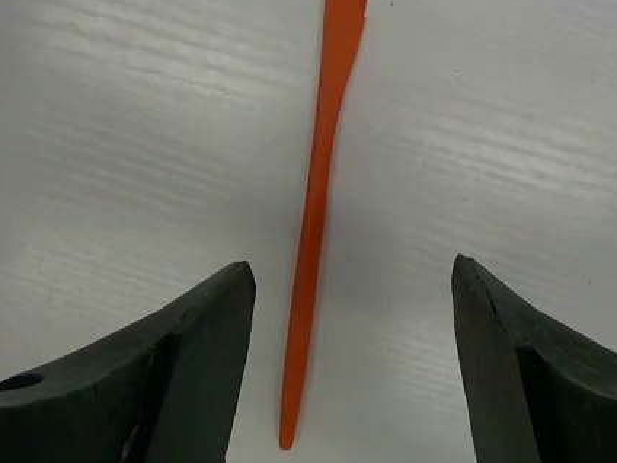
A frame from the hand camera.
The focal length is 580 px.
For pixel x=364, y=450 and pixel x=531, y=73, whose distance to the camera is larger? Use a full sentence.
Comparing pixel x=531, y=73 and pixel x=364, y=450, the more distant object is pixel x=364, y=450.

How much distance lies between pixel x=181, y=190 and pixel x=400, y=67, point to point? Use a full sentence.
distance from pixel x=181, y=190 to pixel x=400, y=67 is roughly 9 centimetres

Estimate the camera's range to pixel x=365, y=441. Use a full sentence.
Along the camera's viewing axis, pixel x=365, y=441 is 22 centimetres out.

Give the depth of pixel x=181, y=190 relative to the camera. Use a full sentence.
From the lens, pixel x=181, y=190 is about 21 centimetres away.

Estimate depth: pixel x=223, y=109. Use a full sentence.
Looking through the camera, pixel x=223, y=109 is about 20 centimetres away.

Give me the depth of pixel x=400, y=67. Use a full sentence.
Pixel x=400, y=67 appears at a camera distance of 20 centimetres.

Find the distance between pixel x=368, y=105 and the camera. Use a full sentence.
The scene depth at pixel x=368, y=105 is 20 centimetres.

